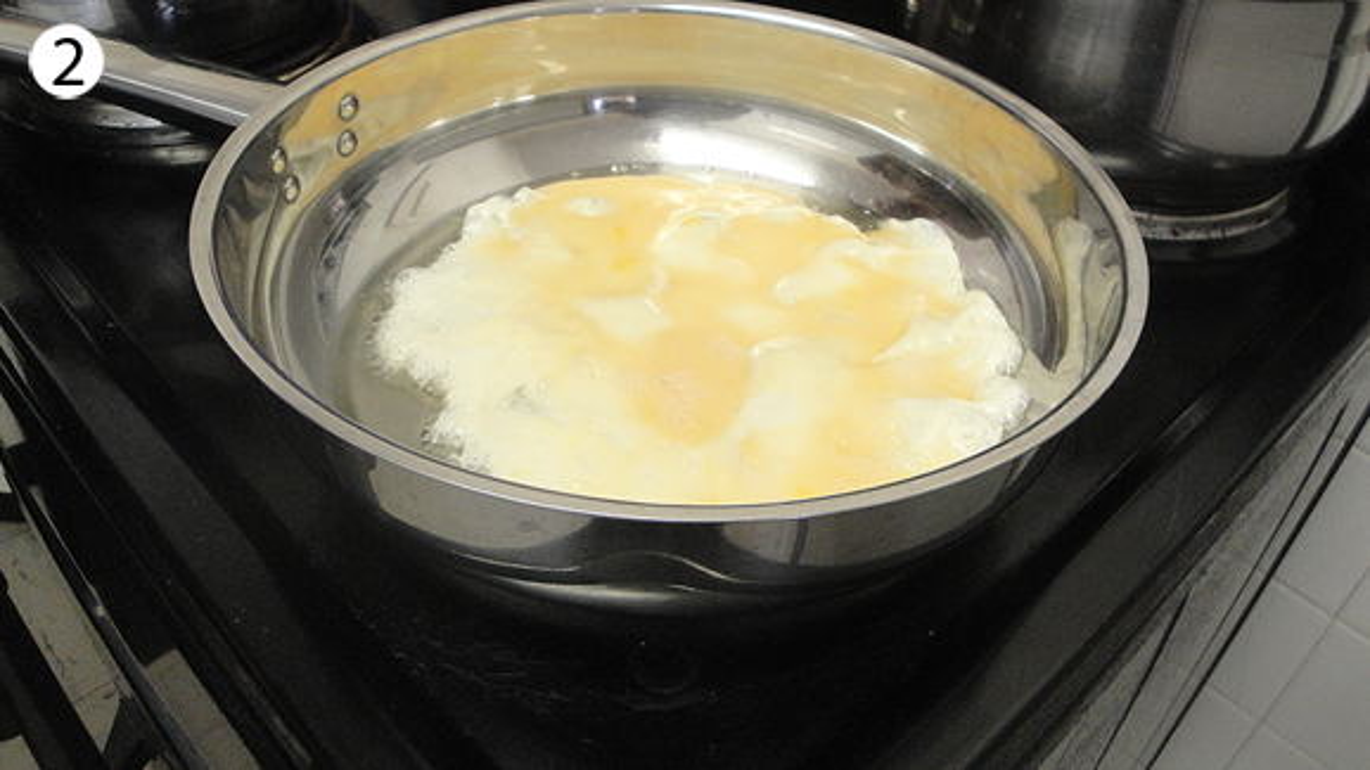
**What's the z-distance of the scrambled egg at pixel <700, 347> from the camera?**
0.384 metres from the camera.

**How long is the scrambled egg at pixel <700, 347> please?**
Around 0.170 metres long.

